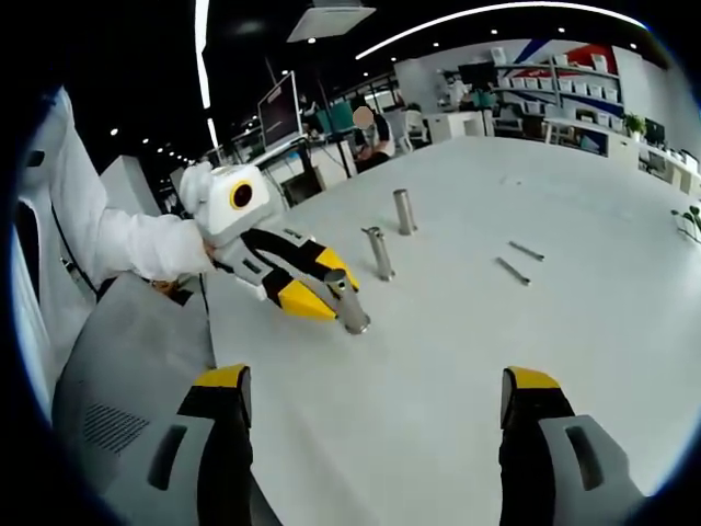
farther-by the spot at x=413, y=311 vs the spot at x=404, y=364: 4.2 cm
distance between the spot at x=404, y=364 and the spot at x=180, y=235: 29.2 cm
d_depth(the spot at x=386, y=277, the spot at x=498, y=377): 12.5 cm
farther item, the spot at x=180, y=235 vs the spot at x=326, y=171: The spot at x=326, y=171
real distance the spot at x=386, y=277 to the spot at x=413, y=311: 6.0 cm
